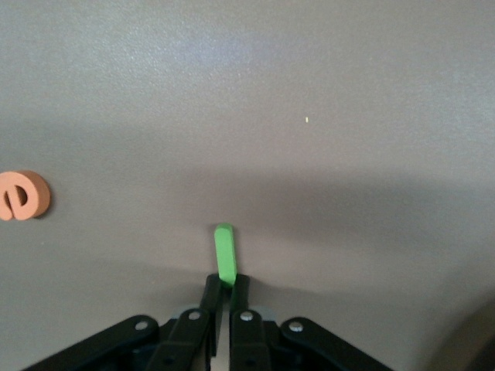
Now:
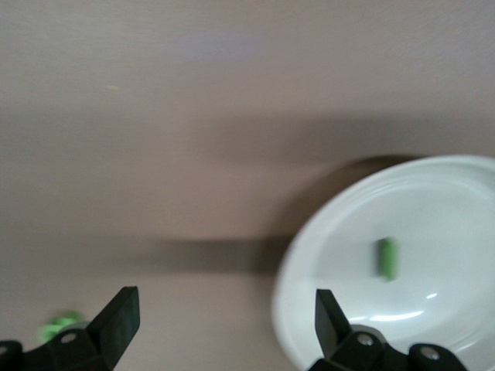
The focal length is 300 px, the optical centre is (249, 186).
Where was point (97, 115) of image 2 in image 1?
[280, 151]
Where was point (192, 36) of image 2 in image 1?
[428, 75]
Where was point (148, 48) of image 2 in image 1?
[369, 81]
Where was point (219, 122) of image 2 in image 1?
[432, 183]
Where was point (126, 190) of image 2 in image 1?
[288, 250]
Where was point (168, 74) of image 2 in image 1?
[385, 116]
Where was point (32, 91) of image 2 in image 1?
[209, 111]
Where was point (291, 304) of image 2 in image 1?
out of view
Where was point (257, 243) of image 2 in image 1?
[440, 347]
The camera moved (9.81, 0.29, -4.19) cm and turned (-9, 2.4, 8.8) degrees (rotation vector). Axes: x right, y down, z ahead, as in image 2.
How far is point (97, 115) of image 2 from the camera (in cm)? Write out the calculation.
In image 1: (280, 151)
Lens distortion: small
With the camera's turn undone = (280, 151) rotated by (9, -2.4, -8.8) degrees = (259, 99)
Parallax in x = 259 - 97 = 162 px
Pixels from centre = 259 - 249 = 10 px
Depth = (focal length * move right - pixels from centre * move ahead) / parallax = (300 * 9.81 - 10 * (-4.19)) / 162 = (2943 - (-41.9)) / 162 = 2984.9 / 162 = 18.4 cm
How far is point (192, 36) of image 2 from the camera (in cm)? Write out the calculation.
In image 1: (428, 75)
Lens distortion: small
With the camera's turn undone = (428, 75) rotated by (9, -2.4, -8.8) degrees = (401, -6)
Parallax in x = 401 - 192 = 209 px
Pixels from centre = 401 - 249 = 152 px
Depth = (focal length * move right - pixels from centre * move ahead) / parallax = (300 * 9.81 - 152 * (-4.19)) / 209 = (2943 - (-636.88)) / 209 = 3579.88 / 209 = 17.1 cm
